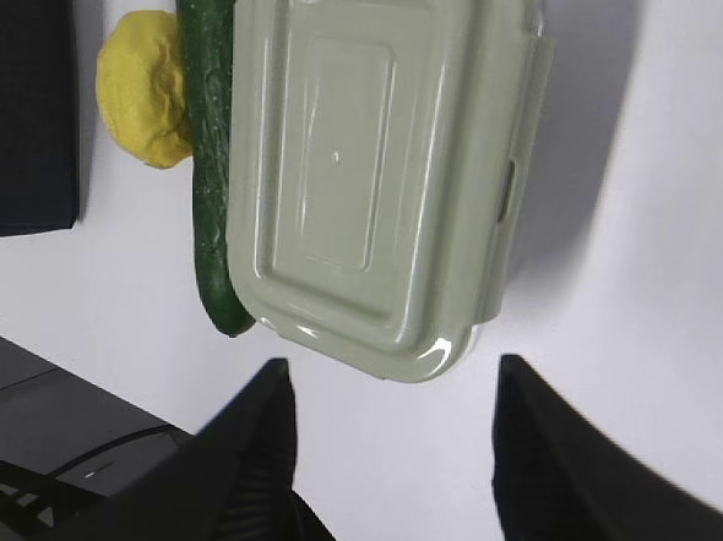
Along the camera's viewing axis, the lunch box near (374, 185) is 182mm out.
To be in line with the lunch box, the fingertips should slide 3mm to the left.
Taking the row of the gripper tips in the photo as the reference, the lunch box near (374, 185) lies above it.
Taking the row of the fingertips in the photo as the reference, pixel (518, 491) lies below it.
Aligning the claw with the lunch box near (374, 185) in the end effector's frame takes 3mm to the left and 22mm up.
